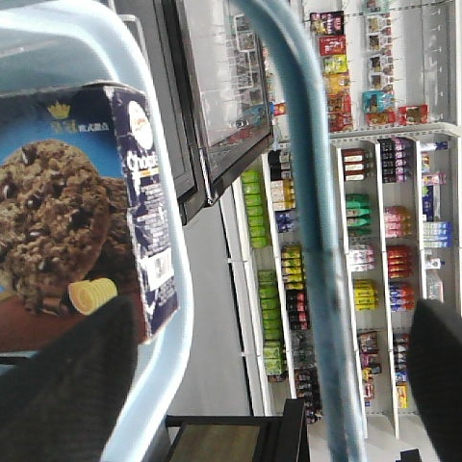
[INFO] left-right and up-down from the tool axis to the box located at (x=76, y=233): Left by 9.8 cm, then down by 2.5 cm.
